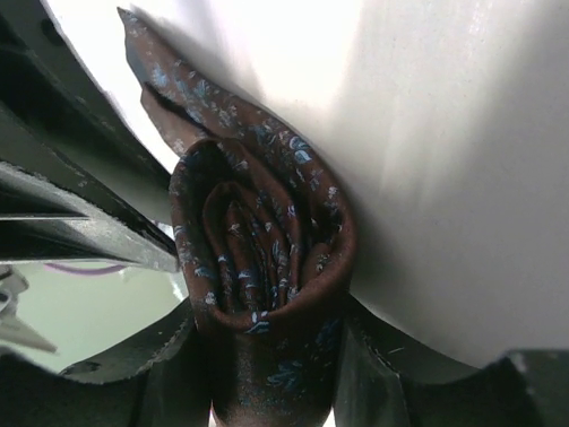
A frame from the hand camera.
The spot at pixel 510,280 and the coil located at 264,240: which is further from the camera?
the coil located at 264,240

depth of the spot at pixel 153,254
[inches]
6.7 inches

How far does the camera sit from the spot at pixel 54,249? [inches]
6.6 inches

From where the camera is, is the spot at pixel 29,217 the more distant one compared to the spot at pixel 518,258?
yep

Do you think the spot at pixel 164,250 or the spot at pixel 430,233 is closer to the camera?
the spot at pixel 430,233

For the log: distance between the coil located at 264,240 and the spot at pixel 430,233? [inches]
2.0 inches

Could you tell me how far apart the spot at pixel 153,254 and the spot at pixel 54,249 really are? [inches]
1.5 inches

